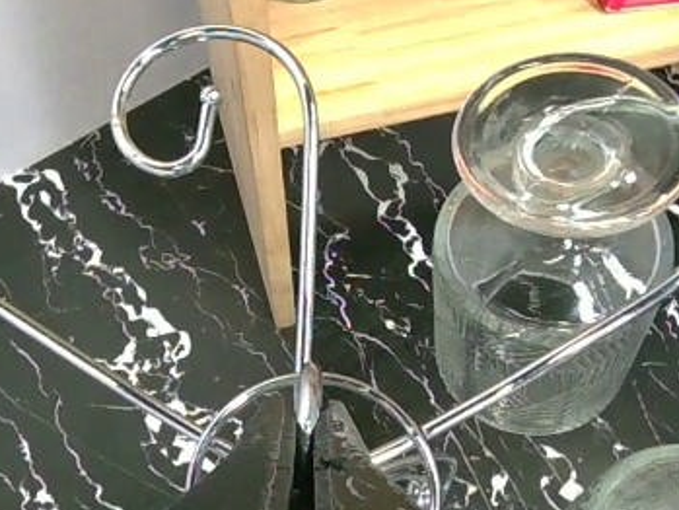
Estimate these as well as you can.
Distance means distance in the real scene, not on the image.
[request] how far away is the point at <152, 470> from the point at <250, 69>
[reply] approx 289 mm
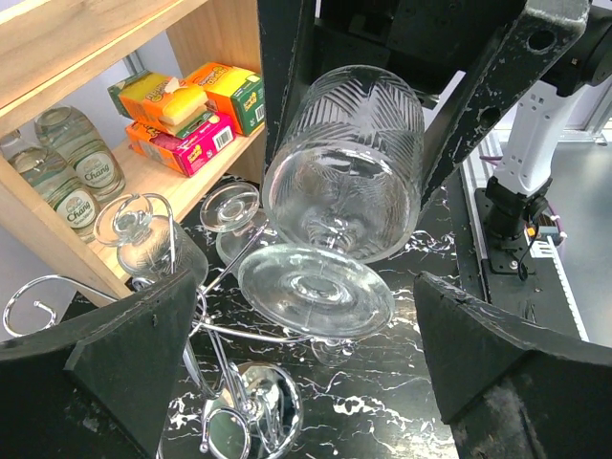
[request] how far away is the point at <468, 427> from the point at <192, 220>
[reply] approx 748 mm
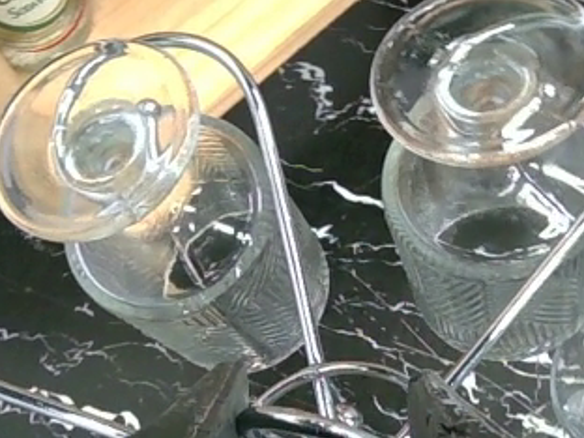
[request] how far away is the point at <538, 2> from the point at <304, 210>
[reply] approx 387 mm
